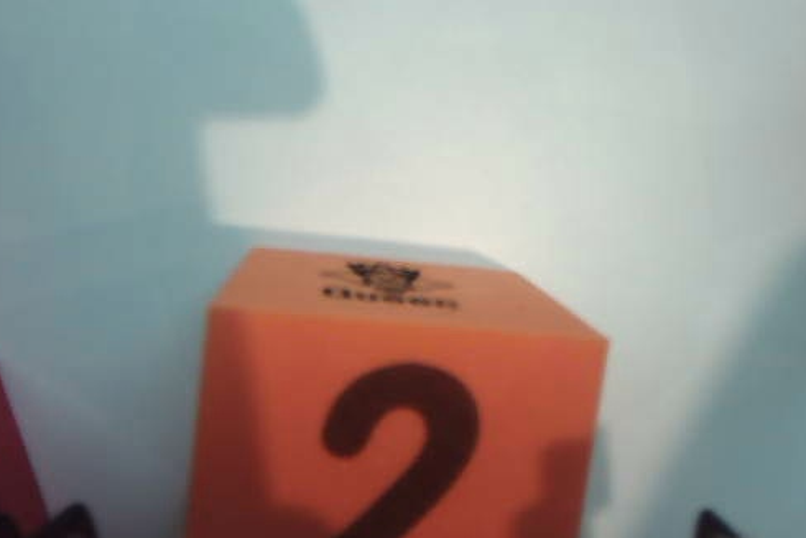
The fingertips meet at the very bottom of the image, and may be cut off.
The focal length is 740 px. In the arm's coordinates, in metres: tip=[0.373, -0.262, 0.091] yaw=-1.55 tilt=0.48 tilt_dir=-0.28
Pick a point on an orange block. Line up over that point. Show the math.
Orange block: at (395, 428)
Where the gripper would land: (389, 532)
Error right in the picture ≈ 0.000 m
Error up in the picture ≈ 0.014 m
Picture right, in the arm's axes = (cos(yaw), sin(yaw)) = (cos(-1.55), sin(-1.55)) = (0.021, -1.000)
Picture up, in the arm's axes = (-sin(yaw), cos(yaw)) = (1.000, 0.021)
Move = error right × picture right + error up × picture up = 0.000 × (0.021, -1.000) + 0.014 × (1.000, 0.021) = (0.014, 0.000) m
Target = tip + move = (0.373, -0.262) + (0.014, 0.000) = (0.387, -0.262) m
Length of the move = √(0.014² + 0.000²) = 0.014 m
Already lined up (within 0.02 m)? 0.014 < 0.02, so yes
